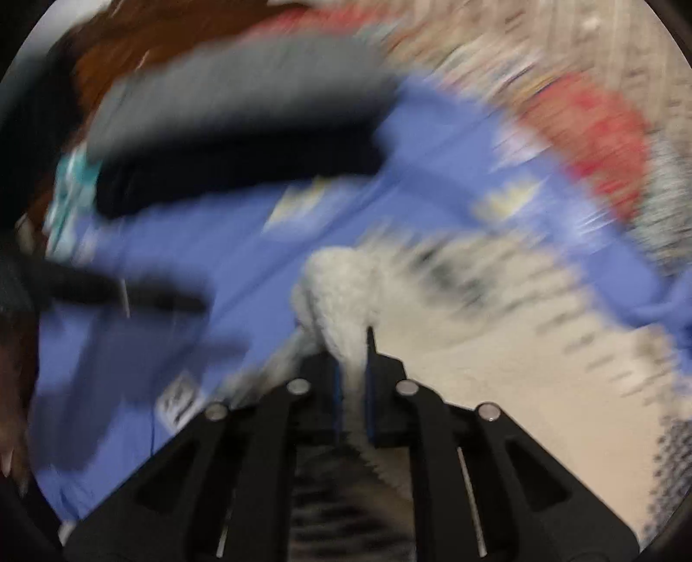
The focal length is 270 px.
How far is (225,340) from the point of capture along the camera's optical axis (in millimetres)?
158

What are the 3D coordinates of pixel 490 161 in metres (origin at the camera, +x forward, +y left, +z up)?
(0.282, -0.180, 0.144)

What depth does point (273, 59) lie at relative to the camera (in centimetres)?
19.5

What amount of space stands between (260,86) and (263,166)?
0.093m

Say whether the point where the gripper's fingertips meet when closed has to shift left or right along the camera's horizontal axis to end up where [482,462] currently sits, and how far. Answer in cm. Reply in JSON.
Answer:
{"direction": "right", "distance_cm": 3.6}

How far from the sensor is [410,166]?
296 mm

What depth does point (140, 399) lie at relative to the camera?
125mm

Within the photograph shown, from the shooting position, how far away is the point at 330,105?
23.0cm

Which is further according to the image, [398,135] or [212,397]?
[398,135]

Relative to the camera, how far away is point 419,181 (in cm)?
27.8

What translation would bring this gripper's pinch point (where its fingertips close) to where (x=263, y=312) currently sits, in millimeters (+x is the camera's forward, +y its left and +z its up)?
(42, 58, 11)

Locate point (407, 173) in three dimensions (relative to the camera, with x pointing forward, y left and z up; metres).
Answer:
(0.290, -0.068, 0.118)

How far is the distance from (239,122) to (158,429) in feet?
0.924

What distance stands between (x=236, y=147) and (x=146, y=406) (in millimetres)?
262

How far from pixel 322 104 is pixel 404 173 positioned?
4.78 inches

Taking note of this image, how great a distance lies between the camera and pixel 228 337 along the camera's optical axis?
6.26 inches

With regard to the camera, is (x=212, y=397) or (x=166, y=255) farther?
(x=166, y=255)

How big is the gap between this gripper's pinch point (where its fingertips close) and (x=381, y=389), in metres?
0.049

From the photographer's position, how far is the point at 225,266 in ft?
0.657

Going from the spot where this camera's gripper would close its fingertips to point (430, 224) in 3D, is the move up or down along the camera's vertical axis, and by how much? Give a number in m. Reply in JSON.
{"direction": "up", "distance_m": 0.082}

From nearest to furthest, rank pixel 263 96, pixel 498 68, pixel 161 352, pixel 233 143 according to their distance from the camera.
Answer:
pixel 161 352
pixel 263 96
pixel 233 143
pixel 498 68

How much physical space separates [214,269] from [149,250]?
0.333ft

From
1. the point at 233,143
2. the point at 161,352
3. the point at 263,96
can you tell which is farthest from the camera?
the point at 233,143

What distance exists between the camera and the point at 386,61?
201 millimetres

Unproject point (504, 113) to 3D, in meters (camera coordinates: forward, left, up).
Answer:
(0.292, -0.233, 0.240)

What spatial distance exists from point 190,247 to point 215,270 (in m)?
0.050

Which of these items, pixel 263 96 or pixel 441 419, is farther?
pixel 263 96
